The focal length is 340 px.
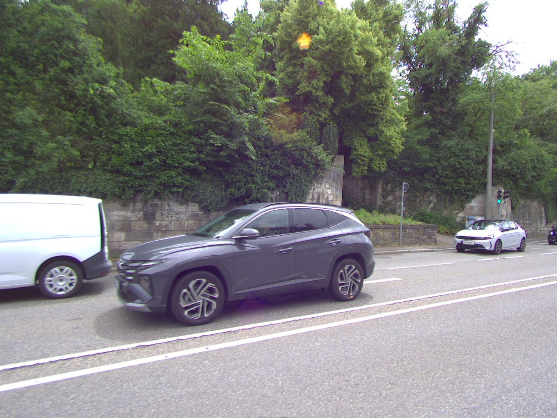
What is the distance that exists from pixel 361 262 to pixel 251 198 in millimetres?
6702

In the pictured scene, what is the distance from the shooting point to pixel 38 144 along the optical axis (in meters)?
9.37

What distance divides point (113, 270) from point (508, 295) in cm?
766

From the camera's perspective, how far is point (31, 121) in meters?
9.06

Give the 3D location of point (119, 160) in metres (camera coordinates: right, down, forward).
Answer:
(-4.73, -1.39, 10.26)

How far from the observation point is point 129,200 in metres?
10.6

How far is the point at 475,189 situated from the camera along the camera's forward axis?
23.7 meters

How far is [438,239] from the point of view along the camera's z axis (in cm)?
1891

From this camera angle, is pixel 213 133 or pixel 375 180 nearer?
pixel 213 133

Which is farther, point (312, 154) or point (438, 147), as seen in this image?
point (438, 147)

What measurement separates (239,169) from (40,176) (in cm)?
572

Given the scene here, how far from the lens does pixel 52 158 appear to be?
9.10 m

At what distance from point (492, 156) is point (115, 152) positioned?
81.3 ft

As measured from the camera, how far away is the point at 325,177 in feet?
48.4

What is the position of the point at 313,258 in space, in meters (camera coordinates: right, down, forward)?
(0.57, 0.77, 5.53)

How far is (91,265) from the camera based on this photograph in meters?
6.28

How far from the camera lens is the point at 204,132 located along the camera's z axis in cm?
1157

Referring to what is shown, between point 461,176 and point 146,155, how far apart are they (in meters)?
21.0

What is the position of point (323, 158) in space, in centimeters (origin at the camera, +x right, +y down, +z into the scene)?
(184, -198, 1405)

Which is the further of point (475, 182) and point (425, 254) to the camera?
point (475, 182)

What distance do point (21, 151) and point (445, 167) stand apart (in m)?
23.2

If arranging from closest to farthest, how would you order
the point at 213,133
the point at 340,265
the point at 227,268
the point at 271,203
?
the point at 227,268, the point at 340,265, the point at 213,133, the point at 271,203

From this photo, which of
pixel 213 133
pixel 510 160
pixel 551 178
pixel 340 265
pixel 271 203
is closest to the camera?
pixel 340 265
